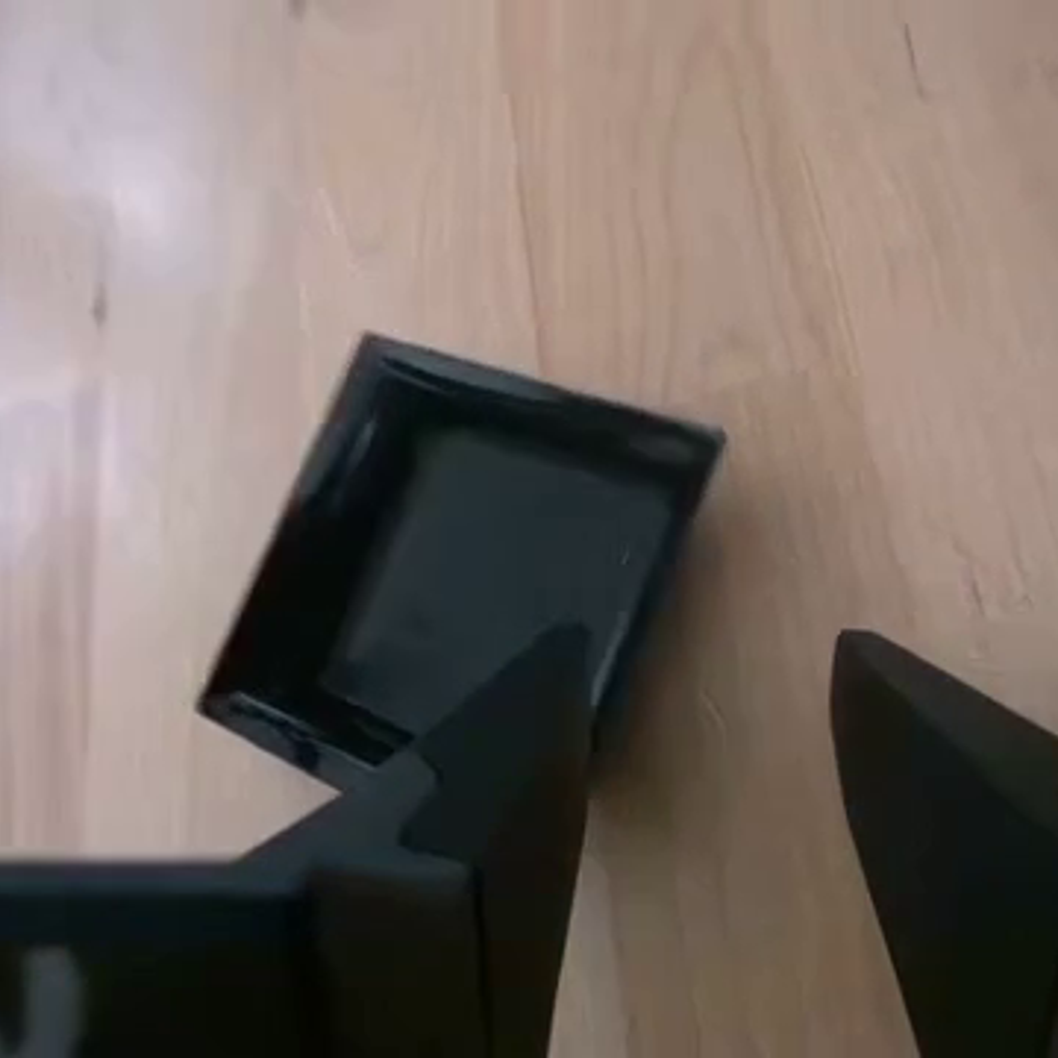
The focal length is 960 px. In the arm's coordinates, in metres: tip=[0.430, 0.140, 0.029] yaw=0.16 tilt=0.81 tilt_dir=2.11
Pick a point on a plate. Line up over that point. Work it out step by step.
Plate: pixel (627, 636)
Spot straight below the gripper: (760, 726)
Gap right in the image ≈ -0.014 m
Gap up in the image ≈ 0.010 m
Image right, in the arm's axes = (cos(yaw), sin(yaw)) = (cos(0.16), sin(0.16)) = (0.987, 0.159)
Image up, in the arm's axes = (-sin(yaw), cos(yaw)) = (-0.159, 0.987)
Move = gap right * image right + gap up * image up = -0.014 * (0.987, 0.159) + 0.010 * (-0.159, 0.987) = (-0.015, 0.008) m
Target = tip + move = (0.430, 0.140) + (-0.015, 0.008) = (0.415, 0.148) m
Distance to move = sqrt((-0.015)^2 + 0.008^2) = 0.017 m
Already lined up (within 0.02 m)? 0.017 < 0.02, so yes
